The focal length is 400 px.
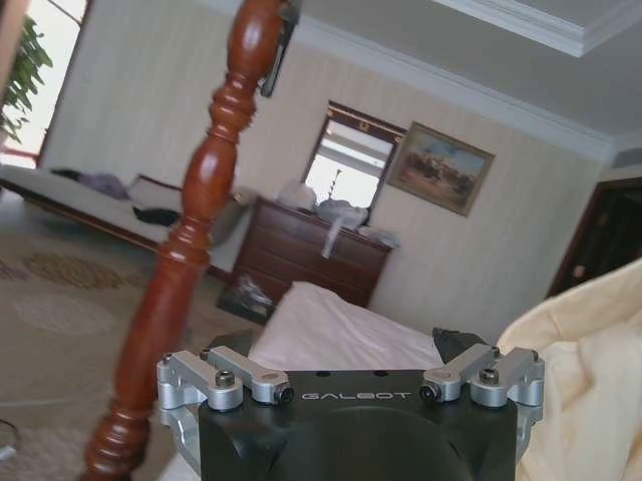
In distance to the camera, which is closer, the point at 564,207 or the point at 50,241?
the point at 50,241

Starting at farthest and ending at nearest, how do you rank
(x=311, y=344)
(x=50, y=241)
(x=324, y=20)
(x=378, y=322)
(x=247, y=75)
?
(x=324, y=20), (x=50, y=241), (x=378, y=322), (x=311, y=344), (x=247, y=75)

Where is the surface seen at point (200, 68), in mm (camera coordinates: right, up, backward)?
(-1137, 1631, -3624)

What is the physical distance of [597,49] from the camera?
2.441 m

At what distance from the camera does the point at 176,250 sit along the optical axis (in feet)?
2.092

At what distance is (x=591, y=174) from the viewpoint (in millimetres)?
3588

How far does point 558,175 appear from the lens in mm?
3599

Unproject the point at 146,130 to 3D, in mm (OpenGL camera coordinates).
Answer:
(-1652, 1074, -3680)

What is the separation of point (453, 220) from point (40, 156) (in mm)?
3946

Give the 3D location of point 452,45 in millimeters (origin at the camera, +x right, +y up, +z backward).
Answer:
(1001, 1549, -3043)

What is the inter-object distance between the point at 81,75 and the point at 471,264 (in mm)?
4051

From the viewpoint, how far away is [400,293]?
3727 millimetres

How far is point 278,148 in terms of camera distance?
11.992 ft

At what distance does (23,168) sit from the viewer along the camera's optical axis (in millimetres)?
3069

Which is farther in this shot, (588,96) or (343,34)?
(343,34)

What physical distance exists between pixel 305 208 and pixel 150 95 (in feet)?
6.065

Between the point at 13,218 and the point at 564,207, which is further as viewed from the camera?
the point at 564,207

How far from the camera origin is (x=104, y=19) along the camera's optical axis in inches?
142.54

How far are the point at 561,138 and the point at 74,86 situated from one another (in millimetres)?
4525

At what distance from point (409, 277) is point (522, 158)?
4.882 feet

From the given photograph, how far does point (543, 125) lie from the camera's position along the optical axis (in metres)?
3.569

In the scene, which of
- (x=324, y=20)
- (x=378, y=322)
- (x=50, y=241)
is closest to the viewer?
(x=378, y=322)

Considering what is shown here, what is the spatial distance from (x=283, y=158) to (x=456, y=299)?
2087 millimetres
